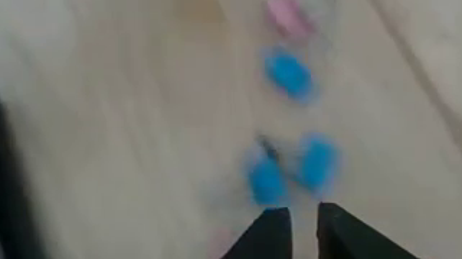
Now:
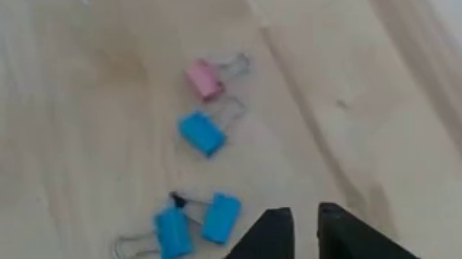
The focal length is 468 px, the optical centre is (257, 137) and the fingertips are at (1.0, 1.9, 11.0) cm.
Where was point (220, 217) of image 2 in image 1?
[316, 161]
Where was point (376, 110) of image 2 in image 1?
out of view
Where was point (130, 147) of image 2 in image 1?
[213, 92]
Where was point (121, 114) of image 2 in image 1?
[201, 58]
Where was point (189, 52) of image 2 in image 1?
out of view
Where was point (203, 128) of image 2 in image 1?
[290, 69]
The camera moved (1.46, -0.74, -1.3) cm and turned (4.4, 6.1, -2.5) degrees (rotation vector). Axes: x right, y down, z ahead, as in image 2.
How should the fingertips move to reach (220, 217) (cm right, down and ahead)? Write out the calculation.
Match in image 1: (316, 161)
Lens distortion: small
Without the rotation = (316, 161) rotated by (-4.4, -6.1, 2.5) degrees = (264, 198)
Parallax in x = 264 - 220 = 44 px
Pixels from centre = 264 - 257 = 7 px
Depth = (focal length * move right - pixels from centre * move ahead) / parallax = (468 * 1.46 - 7 * (-1.3)) / 44 = (683.28 - (-9.1)) / 44 = 692.38 / 44 = 15.7 cm
Right of the camera = (x - centre x) * depth / focal length = (220 - 257) * 15.7 / 468 = -1.2 cm
Down from the camera = (y - centre y) * depth / focal length = (217 - 137) * 15.7 / 468 = 2.7 cm
Offset = (right, down, depth) - fingertips = (-1.2, 2.7, 15.7) - (1.0, 1.9, 11.0) = (-2.2, 0.8, 4.7) cm
If I closed now, would that point be between the fingertips? no
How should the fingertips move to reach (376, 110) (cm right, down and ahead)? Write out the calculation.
Match in image 1: out of view, so can't triangulate
Depth by eye ~ 17.6 cm
Right of the camera = (x - centre x) * depth / focal length = (376 - 257) * 17.6 / 468 = 4.5 cm
Down from the camera = (y - centre y) * depth / focal length = (110 - 137) * 17.6 / 468 = -1.0 cm
Offset = (right, down, depth) - fingertips = (4.5, -1.0, 17.6) - (1.0, 1.9, 11.0) = (3.5, -2.9, 6.6) cm
If I closed now, would that point be between the fingertips? no
